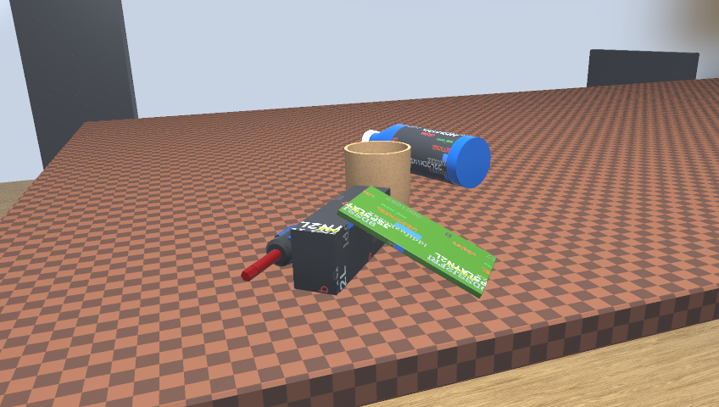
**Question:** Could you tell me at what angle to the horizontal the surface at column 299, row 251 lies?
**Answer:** around 90 degrees

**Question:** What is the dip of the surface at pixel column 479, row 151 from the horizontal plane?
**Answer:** around 90 degrees

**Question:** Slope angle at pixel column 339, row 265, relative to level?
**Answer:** around 90 degrees

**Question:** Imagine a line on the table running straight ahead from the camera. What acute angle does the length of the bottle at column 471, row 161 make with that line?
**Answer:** around 37 degrees

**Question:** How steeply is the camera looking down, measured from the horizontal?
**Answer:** around 17 degrees

